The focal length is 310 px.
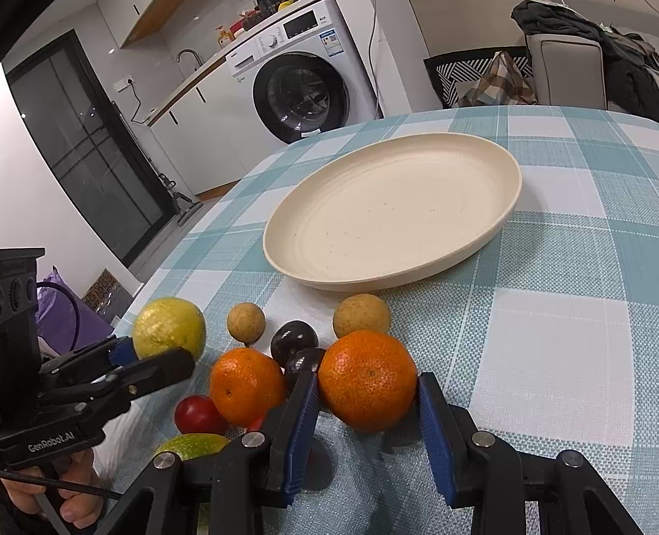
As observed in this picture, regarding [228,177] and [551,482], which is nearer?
[551,482]

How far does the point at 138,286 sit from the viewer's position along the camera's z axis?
146.7 cm

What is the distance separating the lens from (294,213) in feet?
0.89

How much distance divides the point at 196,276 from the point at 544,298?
31.3 centimetres

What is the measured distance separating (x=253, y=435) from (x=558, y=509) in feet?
0.29

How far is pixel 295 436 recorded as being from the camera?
7.9 centimetres

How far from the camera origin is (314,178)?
28.8cm

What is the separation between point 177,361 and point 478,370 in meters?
0.15

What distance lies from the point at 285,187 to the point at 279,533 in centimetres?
35.7

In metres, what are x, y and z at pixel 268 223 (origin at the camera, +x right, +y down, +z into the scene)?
(-0.050, -0.036, 0.245)

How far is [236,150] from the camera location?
1760 millimetres

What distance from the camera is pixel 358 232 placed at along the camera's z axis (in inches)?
8.90

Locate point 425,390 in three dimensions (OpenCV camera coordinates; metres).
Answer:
(0.034, 0.043, 0.098)

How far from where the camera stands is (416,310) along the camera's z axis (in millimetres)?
157

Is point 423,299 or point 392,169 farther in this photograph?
point 392,169

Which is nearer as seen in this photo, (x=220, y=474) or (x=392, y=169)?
(x=220, y=474)

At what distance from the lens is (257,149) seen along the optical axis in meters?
1.68

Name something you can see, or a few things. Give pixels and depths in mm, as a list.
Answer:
- greenish fruit [193,446]: 105 mm
- red tomato [198,414]: 137 mm
